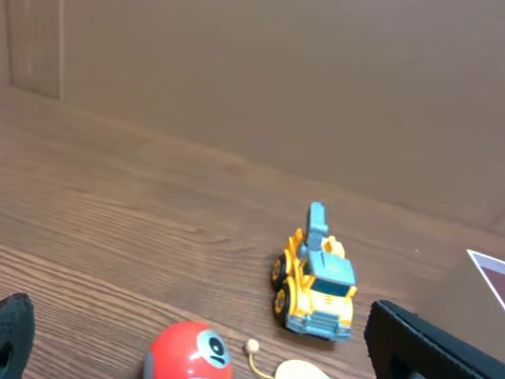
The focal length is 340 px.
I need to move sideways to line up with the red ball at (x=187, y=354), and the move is one centimetre left.
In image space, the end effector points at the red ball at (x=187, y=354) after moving down.
